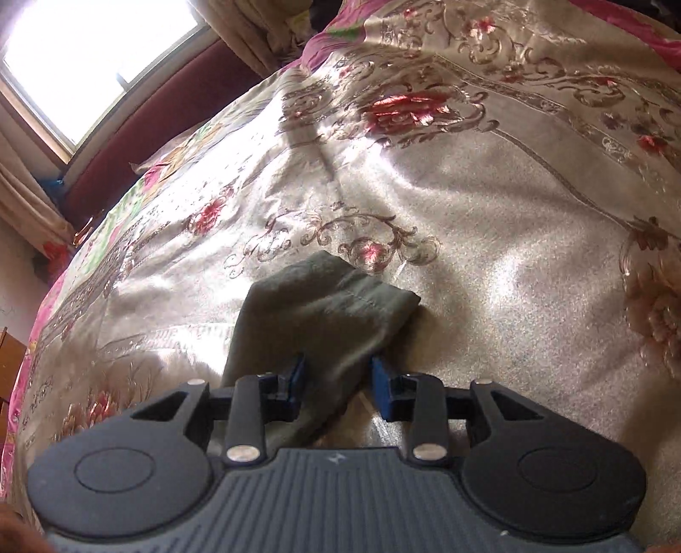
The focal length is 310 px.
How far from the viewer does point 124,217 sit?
29.38 inches

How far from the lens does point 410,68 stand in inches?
12.75

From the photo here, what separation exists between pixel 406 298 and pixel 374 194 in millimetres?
125

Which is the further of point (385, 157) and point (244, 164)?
point (244, 164)

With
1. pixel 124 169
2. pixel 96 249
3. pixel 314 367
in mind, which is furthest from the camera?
pixel 124 169

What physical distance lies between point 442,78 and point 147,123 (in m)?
1.91

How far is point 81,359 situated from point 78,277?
1.665 ft

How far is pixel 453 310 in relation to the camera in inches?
6.15

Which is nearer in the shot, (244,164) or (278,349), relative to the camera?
(278,349)

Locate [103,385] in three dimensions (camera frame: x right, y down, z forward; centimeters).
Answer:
(-27.4, 11.6, 28.8)

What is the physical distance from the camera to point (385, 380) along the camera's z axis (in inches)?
3.85

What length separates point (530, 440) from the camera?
5.6cm

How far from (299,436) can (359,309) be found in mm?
62

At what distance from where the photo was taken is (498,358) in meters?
0.13

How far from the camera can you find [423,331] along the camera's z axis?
6.04 inches

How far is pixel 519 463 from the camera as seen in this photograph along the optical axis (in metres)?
0.05

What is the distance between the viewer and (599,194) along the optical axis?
0.13 metres

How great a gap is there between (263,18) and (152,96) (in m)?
0.80

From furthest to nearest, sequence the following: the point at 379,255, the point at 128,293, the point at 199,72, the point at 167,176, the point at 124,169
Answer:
the point at 124,169, the point at 199,72, the point at 167,176, the point at 128,293, the point at 379,255

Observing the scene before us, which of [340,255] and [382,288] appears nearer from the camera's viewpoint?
[382,288]

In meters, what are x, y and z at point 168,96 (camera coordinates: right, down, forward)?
(-0.990, -1.130, 1.447)

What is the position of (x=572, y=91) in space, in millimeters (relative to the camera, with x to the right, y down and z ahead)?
(199, -164, 171)

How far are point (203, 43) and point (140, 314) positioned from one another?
1.89m
